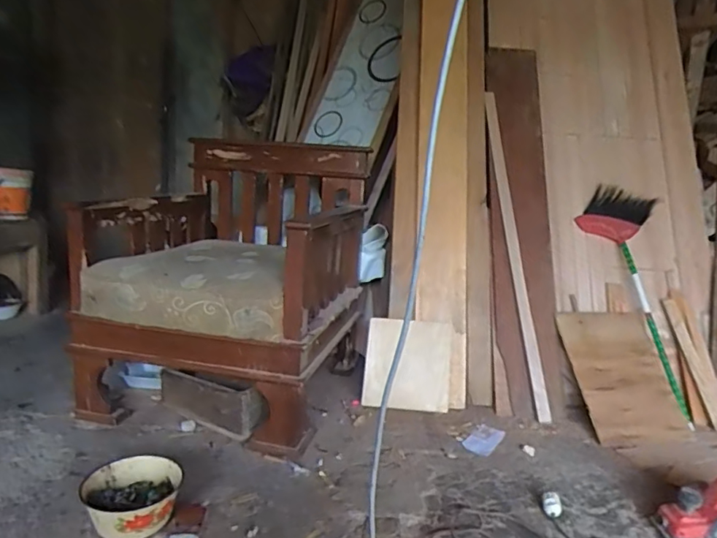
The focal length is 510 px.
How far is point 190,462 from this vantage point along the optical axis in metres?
1.21

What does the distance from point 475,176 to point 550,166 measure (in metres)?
0.30

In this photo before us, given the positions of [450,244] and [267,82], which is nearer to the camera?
[450,244]

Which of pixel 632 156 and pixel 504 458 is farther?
pixel 632 156

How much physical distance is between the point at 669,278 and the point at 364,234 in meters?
1.06

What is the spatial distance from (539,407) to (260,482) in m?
0.87

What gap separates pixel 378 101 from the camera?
6.612 feet

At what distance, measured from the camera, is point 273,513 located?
3.491ft

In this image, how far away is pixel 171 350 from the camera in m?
1.27

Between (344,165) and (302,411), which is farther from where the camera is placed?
(344,165)

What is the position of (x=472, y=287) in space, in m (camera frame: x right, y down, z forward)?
(0.373, 0.061, 1.669)

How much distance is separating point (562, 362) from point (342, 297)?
2.418 feet

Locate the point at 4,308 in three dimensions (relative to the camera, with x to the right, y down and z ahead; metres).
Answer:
(-1.408, 0.158, 2.017)

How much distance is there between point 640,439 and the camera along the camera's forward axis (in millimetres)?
1402

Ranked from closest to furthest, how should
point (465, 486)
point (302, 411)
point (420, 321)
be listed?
1. point (465, 486)
2. point (302, 411)
3. point (420, 321)

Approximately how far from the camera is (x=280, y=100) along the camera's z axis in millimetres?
2567

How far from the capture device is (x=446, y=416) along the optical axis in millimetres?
1519

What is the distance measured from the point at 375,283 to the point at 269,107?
1.21m

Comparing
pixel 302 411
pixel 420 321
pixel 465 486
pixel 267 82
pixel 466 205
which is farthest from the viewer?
pixel 267 82

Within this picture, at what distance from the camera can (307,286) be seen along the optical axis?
1735mm

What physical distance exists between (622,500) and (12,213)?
2171 mm

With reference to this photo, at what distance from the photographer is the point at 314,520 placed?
1046 mm

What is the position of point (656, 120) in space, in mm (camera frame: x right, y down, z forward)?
(1133, -564, 1929)
